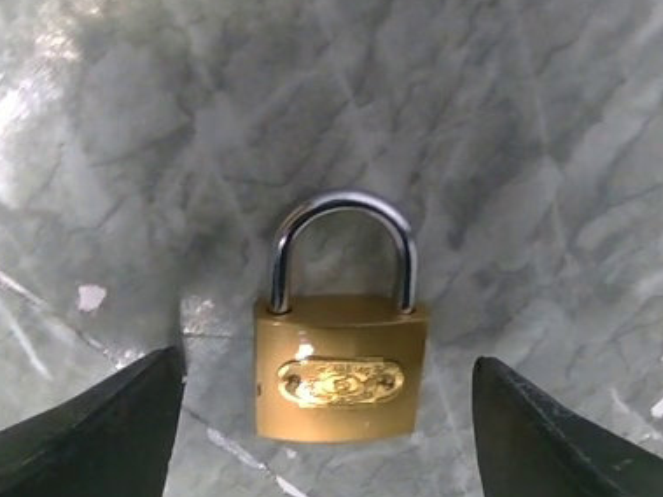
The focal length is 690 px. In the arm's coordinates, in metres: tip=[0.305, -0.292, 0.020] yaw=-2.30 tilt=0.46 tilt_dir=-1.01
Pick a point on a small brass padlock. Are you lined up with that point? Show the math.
Small brass padlock: pixel (338, 357)
Where the gripper would land: (325, 369)
Error right in the picture ≈ 0.002 m
Error up in the picture ≈ 0.006 m
Picture right, in the arm's axes = (cos(yaw), sin(yaw)) = (cos(-2.30), sin(-2.30)) = (-0.666, -0.746)
Picture up, in the arm's axes = (-sin(yaw), cos(yaw)) = (0.746, -0.666)
Move = error right × picture right + error up × picture up = 0.002 × (-0.666, -0.746) + 0.006 × (0.746, -0.666) = (0.003, -0.005) m
Target = tip + move = (0.305, -0.292) + (0.003, -0.005) = (0.308, -0.297) m
Distance to move = √(0.003² + (-0.005)²) = 0.006 m
Lined up (within 0.02 m)? 0.006 < 0.02, so yes
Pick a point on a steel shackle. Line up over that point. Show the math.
Steel shackle: pixel (338, 200)
Where the gripper would land: (325, 369)
Error right in the picture ≈ 0.003 m
Error up in the picture ≈ 0.037 m
Picture right, in the arm's axes = (cos(yaw), sin(yaw)) = (cos(-2.30), sin(-2.30)) = (-0.666, -0.746)
Picture up, in the arm's axes = (-sin(yaw), cos(yaw)) = (0.746, -0.666)
Move = error right × picture right + error up × picture up = 0.003 × (-0.666, -0.746) + 0.037 × (0.746, -0.666) = (0.026, -0.027) m
Target = tip + move = (0.305, -0.292) + (0.026, -0.027) = (0.331, -0.319) m
Distance to move = √(0.026² + (-0.027)²) = 0.037 m
Lined up already (within 0.02 m)? 0.037 ≥ 0.02, so no
